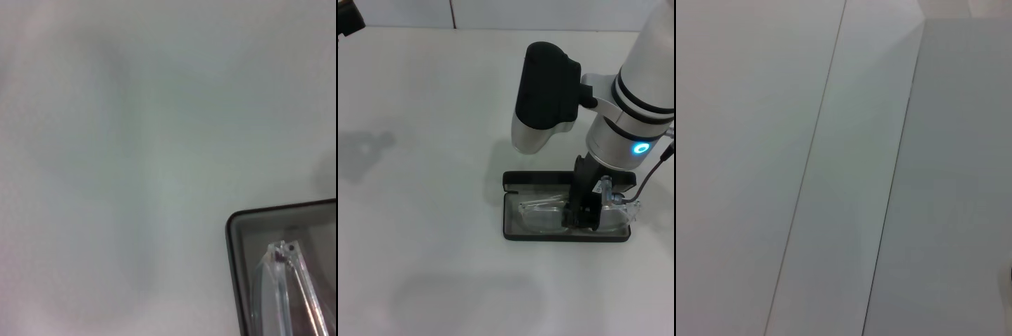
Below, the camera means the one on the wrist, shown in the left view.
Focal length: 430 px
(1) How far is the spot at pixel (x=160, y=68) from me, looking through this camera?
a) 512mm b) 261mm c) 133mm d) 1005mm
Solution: b
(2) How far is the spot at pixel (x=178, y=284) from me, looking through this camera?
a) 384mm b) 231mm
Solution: b
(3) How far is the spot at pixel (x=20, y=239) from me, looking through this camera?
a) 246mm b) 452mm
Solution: a
